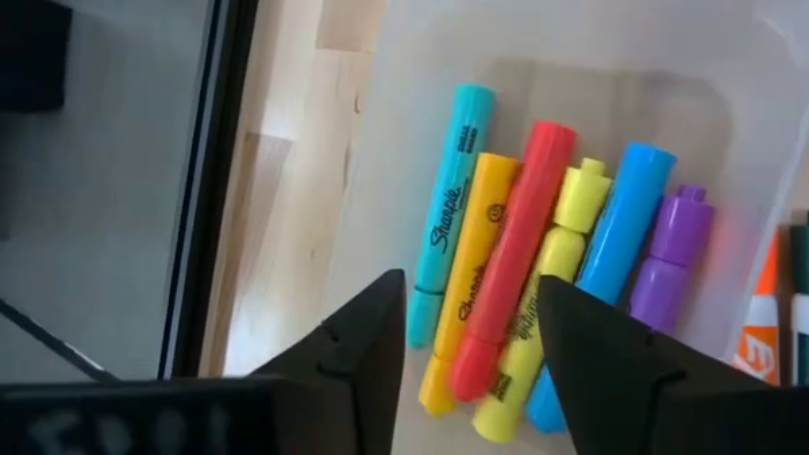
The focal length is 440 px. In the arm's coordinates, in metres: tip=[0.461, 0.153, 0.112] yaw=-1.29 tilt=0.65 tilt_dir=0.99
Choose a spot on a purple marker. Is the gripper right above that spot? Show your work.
Purple marker: at (685, 218)
Where the gripper would land: (554, 284)
Offset right in the image ≈ 0.052 m
Offset up in the image ≈ 0.025 m
Image right, in the arm's axes = (cos(yaw), sin(yaw)) = (cos(-1.29), sin(-1.29)) = (0.277, -0.961)
Image up, in the arm's axes = (-sin(yaw), cos(yaw)) = (0.961, 0.277)
Move = offset right × image right + offset up × image up = 0.052 × (0.277, -0.961) + 0.025 × (0.961, 0.277) = (0.038, -0.043) m
Target = tip + move = (0.461, 0.153) + (0.038, -0.043) = (0.499, 0.110) m
Length of the move = √(0.038² + (-0.043)²) = 0.057 m
Lined up (within 0.02 m)? 0.057 ≥ 0.02, so no
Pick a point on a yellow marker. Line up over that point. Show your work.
Yellow marker: at (496, 172)
Where the gripper would land: (554, 284)
Offset right in the image ≈ -0.017 m
Offset up in the image ≈ 0.048 m
Image right, in the arm's axes = (cos(yaw), sin(yaw)) = (cos(-1.29), sin(-1.29)) = (0.277, -0.961)
Image up, in the arm's axes = (-sin(yaw), cos(yaw)) = (0.961, 0.277)
Move = offset right × image right + offset up × image up = -0.017 × (0.277, -0.961) + 0.048 × (0.961, 0.277) = (0.041, 0.030) m
Target = tip + move = (0.461, 0.153) + (0.041, 0.030) = (0.502, 0.183) m
Length of the move = √(0.041² + 0.030²) = 0.051 m
Lined up already (within 0.02 m)? 0.051 ≥ 0.02, so no
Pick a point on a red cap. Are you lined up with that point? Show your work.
Red cap: at (550, 149)
Where the gripper would land: (554, 284)
Offset right in the image ≈ 0.005 m
Offset up in the image ≈ 0.056 m
Image right, in the arm's axes = (cos(yaw), sin(yaw)) = (cos(-1.29), sin(-1.29)) = (0.277, -0.961)
Image up, in the arm's axes = (-sin(yaw), cos(yaw)) = (0.961, 0.277)
Move = offset right × image right + offset up × image up = 0.005 × (0.277, -0.961) + 0.056 × (0.961, 0.277) = (0.055, 0.011) m
Target = tip + move = (0.461, 0.153) + (0.055, 0.011) = (0.516, 0.164) m
Length of the move = √(0.055² + 0.011²) = 0.056 m
Lined up (within 0.02 m)? 0.056 ≥ 0.02, so no
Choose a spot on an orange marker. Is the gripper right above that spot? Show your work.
Orange marker: at (758, 355)
Where the gripper would land: (554, 284)
Offset right in the image ≈ 0.071 m
Offset up in the image ≈ -0.022 m
Image right, in the arm's axes = (cos(yaw), sin(yaw)) = (cos(-1.29), sin(-1.29)) = (0.277, -0.961)
Image up, in the arm's axes = (-sin(yaw), cos(yaw)) = (0.961, 0.277)
Move = offset right × image right + offset up × image up = 0.071 × (0.277, -0.961) + (-0.022) × (0.961, 0.277) = (-0.001, -0.074) m
Target = tip + move = (0.461, 0.153) + (-0.001, -0.074) = (0.460, 0.079) m
Length of the move = √((-0.001)² + (-0.074)²) = 0.074 m
Lined up (within 0.02 m)? 0.074 ≥ 0.02, so no
